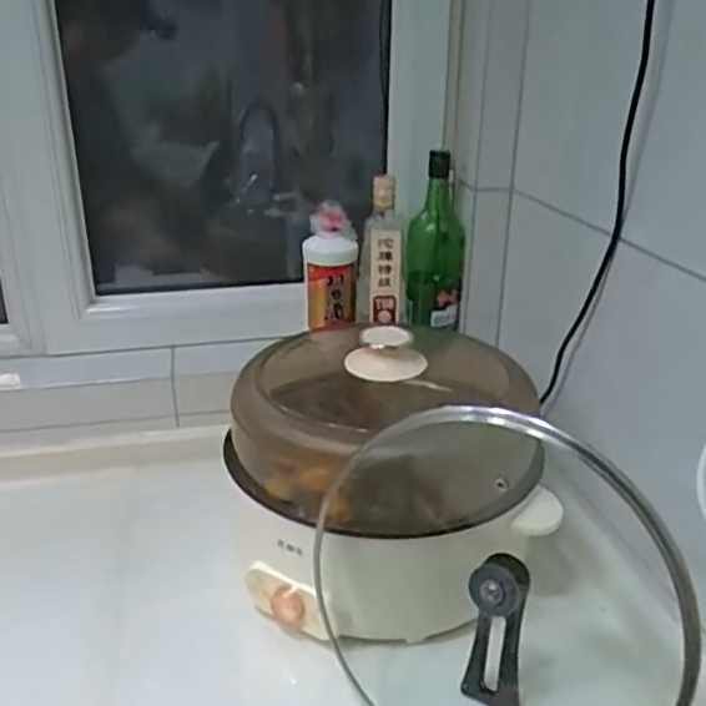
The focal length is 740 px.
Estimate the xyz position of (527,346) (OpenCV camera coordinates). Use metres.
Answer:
(0.250, -0.010, 1.057)

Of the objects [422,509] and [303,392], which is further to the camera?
[303,392]

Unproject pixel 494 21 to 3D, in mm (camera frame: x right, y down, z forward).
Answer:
(180, -421, 936)

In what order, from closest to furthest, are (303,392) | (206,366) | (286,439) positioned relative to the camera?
(286,439)
(303,392)
(206,366)

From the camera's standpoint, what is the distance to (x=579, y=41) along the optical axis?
0.90 meters

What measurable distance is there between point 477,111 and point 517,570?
62.8cm

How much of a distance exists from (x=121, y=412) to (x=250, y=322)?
0.733 feet

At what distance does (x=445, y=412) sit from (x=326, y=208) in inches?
18.94

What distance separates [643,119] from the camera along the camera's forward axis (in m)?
0.68

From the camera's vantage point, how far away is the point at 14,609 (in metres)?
0.85

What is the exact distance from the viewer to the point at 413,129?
107.0 cm

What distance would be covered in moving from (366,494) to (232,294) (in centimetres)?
47.3

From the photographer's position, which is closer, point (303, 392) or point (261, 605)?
point (261, 605)

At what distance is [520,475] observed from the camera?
756 millimetres

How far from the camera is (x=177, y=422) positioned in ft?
3.40

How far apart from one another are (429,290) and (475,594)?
0.60m

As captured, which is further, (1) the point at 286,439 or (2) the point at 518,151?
(2) the point at 518,151

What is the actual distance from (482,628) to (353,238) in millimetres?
578

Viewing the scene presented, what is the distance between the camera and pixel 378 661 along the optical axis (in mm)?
716

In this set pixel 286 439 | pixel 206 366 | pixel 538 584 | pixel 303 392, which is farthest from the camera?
pixel 206 366

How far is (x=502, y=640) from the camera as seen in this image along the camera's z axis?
2.087 feet

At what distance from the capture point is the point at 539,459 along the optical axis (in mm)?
756

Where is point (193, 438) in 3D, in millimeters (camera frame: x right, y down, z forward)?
(-225, 121, 1042)
